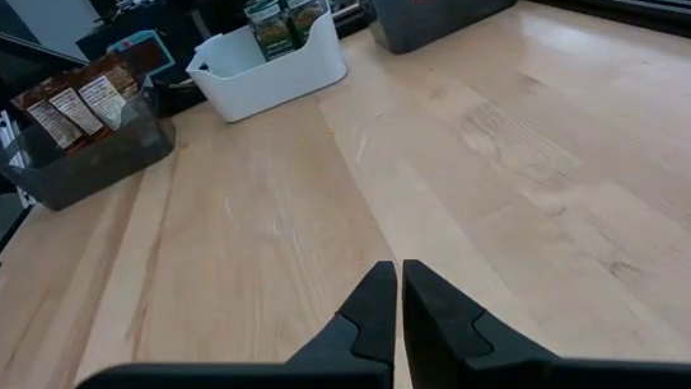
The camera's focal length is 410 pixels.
Q1. Please report how much more distance separates the camera from the spot at <559, 36> than from the spot at <670, 31>.
a: 50 millimetres
b: 71 millimetres
A1. b

Q2. Is the spot at <509, 54> or is the spot at <603, 85> the farther one from the camera?
a: the spot at <509, 54>
b: the spot at <603, 85>
A2. a

Q3. Based on this photo, what's the distance between the spot at <103, 220> and the spot at <670, 31>?
a: 288 millimetres
b: 589 millimetres
A3. b

Q4. what depth is the spot at <103, 220> at
a: 678 millimetres
b: 464 millimetres
A4. b

